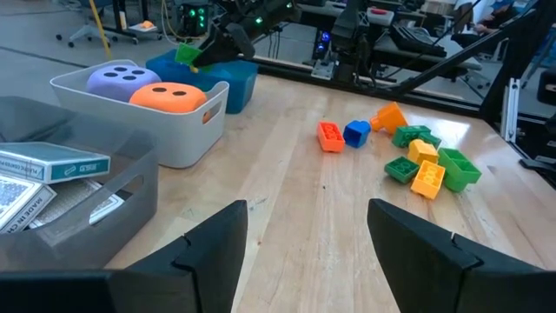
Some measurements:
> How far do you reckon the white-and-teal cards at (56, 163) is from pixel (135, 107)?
Approx. 10.3 cm
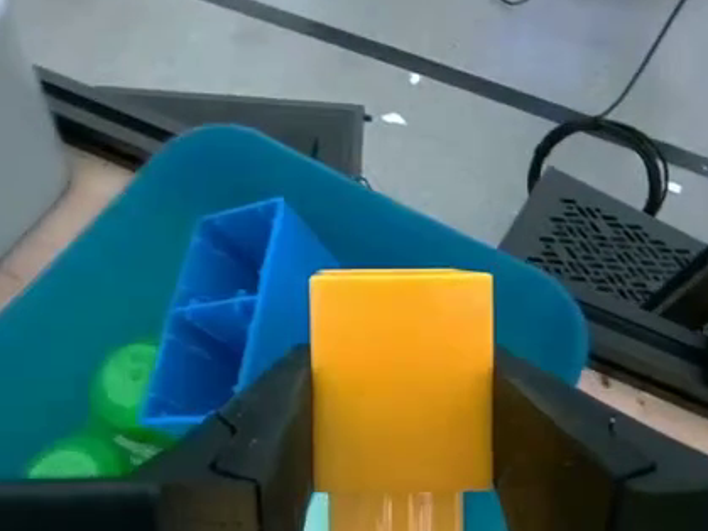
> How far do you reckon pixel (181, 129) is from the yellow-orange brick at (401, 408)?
Approx. 17.8 cm
